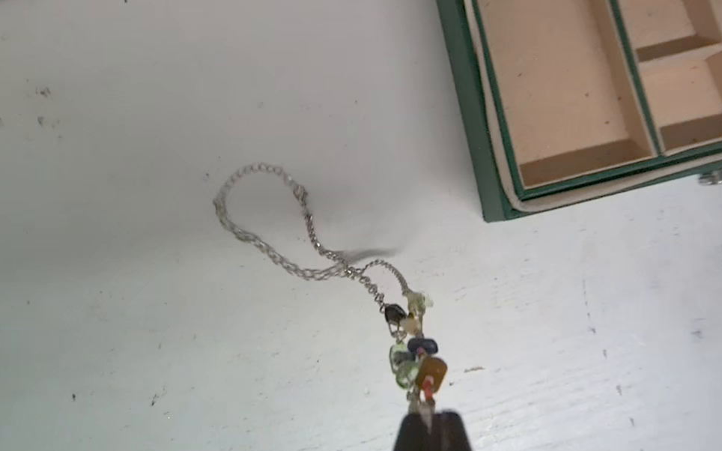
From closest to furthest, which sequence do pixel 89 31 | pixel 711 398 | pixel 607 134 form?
pixel 607 134, pixel 711 398, pixel 89 31

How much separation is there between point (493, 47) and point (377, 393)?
174mm

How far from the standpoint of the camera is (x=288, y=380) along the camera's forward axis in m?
0.281

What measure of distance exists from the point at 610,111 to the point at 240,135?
0.192m

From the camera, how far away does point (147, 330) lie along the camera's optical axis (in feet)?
0.946

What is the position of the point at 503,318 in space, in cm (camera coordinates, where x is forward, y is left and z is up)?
(27.0, -7.7, -4.5)

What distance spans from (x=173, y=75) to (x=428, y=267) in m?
0.171

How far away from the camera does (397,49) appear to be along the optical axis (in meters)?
0.275

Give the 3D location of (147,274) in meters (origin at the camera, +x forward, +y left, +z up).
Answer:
(0.288, 0.108, -0.021)

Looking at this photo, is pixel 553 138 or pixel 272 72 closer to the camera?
pixel 553 138

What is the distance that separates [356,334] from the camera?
0.911 ft

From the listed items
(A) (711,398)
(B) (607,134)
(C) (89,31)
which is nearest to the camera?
(B) (607,134)

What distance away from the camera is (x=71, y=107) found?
293mm

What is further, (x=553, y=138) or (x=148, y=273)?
(x=148, y=273)

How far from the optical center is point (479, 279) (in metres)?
0.271

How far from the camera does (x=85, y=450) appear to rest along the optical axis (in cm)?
29.1

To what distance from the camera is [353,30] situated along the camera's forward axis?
27.7 cm

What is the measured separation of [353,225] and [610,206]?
142 millimetres

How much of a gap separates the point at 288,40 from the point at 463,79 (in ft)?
0.338

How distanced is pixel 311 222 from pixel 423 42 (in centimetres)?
11.2

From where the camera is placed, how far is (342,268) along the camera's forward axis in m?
0.278

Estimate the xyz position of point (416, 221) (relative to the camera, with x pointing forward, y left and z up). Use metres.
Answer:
(0.274, -0.031, 0.003)
